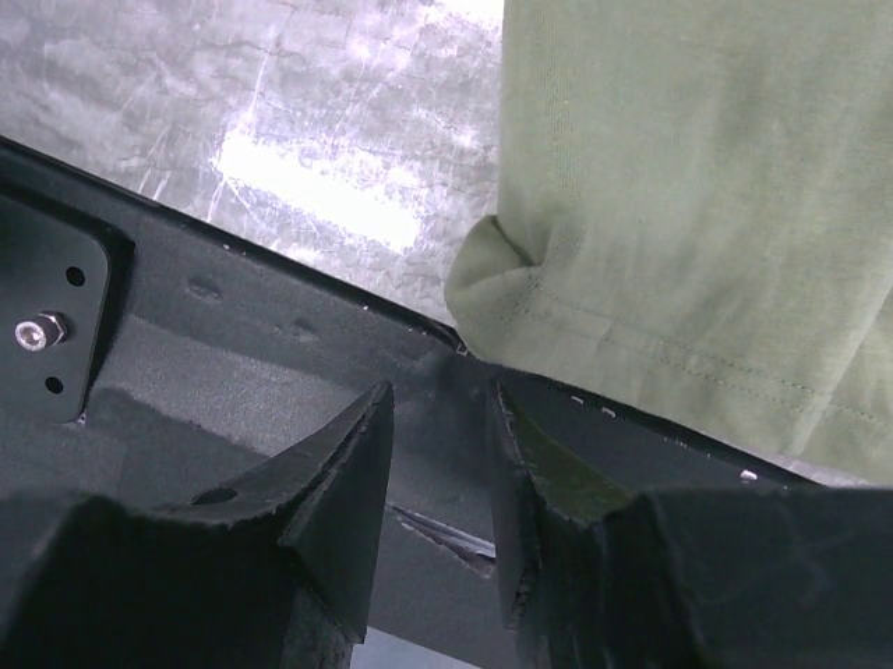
Prompt: How far must I push the gripper forward so the fingertips line up with the olive cloth @ (680, 258)?
Response: 0.039 meters more.

Prompt: sideways offset the olive cloth @ (680, 258) vs gripper
Response: For the olive cloth @ (680, 258): 0.071 meters right.

